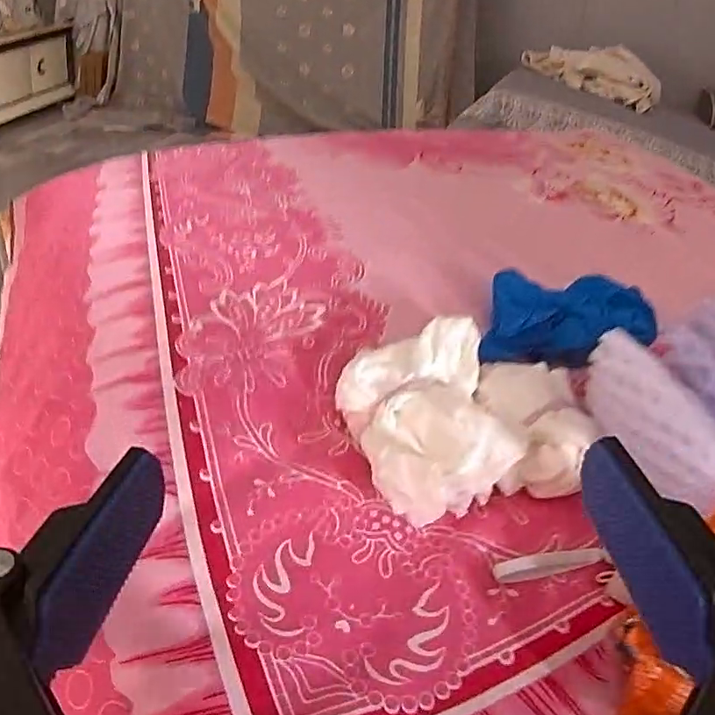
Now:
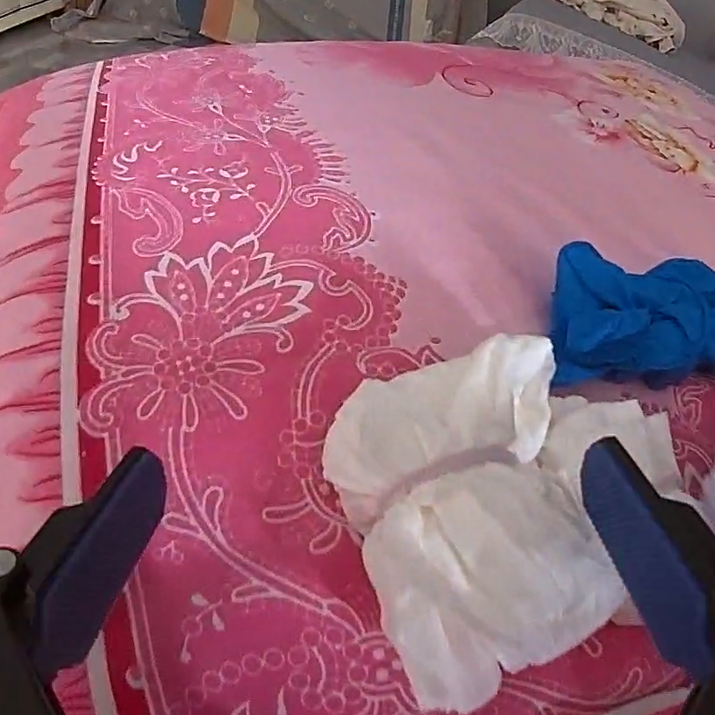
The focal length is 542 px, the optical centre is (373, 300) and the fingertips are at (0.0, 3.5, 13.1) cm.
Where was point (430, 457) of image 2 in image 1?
[398, 383]
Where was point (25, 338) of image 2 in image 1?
[128, 342]
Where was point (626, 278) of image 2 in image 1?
[546, 291]
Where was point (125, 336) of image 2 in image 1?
[201, 339]
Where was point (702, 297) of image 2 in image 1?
[602, 300]
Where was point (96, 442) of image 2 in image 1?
[188, 399]
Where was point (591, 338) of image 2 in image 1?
[512, 327]
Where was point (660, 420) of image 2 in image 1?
[560, 372]
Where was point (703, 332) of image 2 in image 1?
[600, 323]
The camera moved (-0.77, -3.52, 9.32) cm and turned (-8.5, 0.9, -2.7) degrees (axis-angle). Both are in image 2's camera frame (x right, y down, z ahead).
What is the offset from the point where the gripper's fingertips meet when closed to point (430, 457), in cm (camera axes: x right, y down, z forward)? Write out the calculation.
In image 1: (398, 383)
Lens distortion: small
Without the rotation = (398, 383) rotated by (8.5, -0.9, 2.7) degrees = (387, 303)
Parallax in y = 303 - 457 = -154 px
Pixels from centre = 303 - 300 = 3 px
Depth = (focal length * move down - pixels from centre * move ahead) / parallax = (542 * (-3.52) - 3 * 9.32) / (-154) = (-1907.84 - 27.96) / (-154) = -1935.8 / (-154) = 12.6 cm
Right of the camera: about 1.4 cm
Down from the camera: about 3.8 cm
Offset = (right, down, depth) - fingertips = (1.4, 3.8, 12.6) - (0.0, 3.5, 13.1) = (1.4, 0.3, -0.5) cm
Between the fingers? yes
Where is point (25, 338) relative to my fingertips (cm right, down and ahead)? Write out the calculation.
In image 1: (128, 342)
Lens distortion: too large to triangulate
Depth by eye: about 15.9 cm
Right of the camera: about -12.1 cm
Down from the camera: about 1.3 cm
Offset = (right, down, depth) - fingertips = (-12.1, 1.3, 15.9) - (0.0, 3.5, 13.1) = (-12.1, -2.2, 2.8) cm
Between the fingers? no
